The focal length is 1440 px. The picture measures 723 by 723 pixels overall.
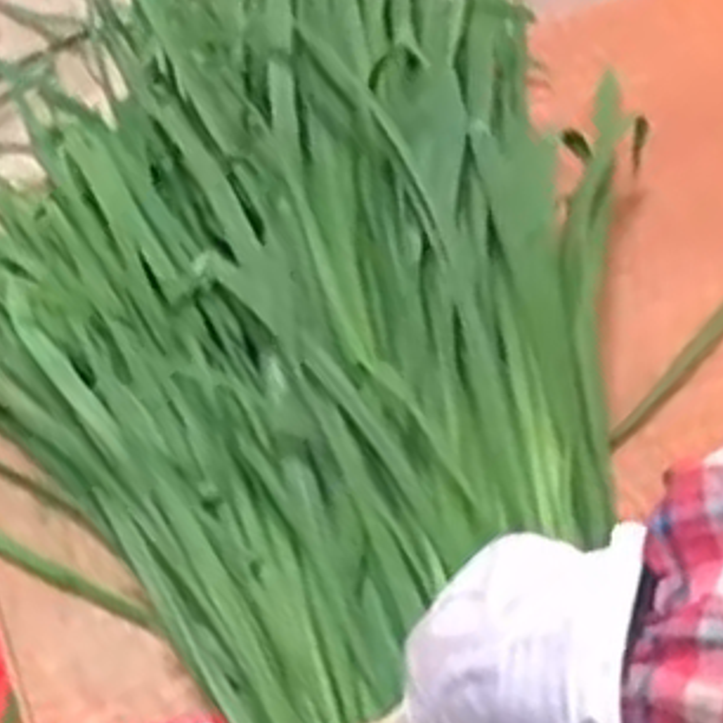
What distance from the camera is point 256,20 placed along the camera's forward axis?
601 millimetres

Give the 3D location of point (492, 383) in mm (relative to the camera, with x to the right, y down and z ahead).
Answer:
(47, 8, 515)

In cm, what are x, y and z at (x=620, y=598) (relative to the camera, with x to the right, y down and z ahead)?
(6.5, 6.0, 35.9)

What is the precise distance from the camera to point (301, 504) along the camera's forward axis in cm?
50.4

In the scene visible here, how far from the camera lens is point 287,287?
0.535 metres

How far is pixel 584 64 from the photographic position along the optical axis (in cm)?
65.8

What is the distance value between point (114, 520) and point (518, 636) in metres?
0.217

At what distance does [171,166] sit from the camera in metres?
0.588

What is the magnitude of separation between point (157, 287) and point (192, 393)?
5.1 cm

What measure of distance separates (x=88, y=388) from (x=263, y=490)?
95 mm

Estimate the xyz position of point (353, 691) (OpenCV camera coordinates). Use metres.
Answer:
(-0.003, 0.111, 0.477)

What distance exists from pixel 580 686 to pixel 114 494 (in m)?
0.250

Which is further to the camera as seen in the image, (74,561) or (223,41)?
(223,41)

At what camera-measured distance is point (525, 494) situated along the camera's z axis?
49.6 cm

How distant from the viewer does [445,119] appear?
0.559 m

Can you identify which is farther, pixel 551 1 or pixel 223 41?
pixel 551 1

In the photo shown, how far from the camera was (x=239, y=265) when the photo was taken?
54.3cm

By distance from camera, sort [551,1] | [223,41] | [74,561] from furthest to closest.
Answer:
[551,1]
[223,41]
[74,561]

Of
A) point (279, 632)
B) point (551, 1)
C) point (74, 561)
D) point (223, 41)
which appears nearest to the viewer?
point (279, 632)

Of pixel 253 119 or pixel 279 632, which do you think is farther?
pixel 253 119

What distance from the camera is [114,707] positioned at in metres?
0.533

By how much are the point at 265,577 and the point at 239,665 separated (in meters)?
0.033

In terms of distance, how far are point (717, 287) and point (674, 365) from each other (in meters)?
0.041
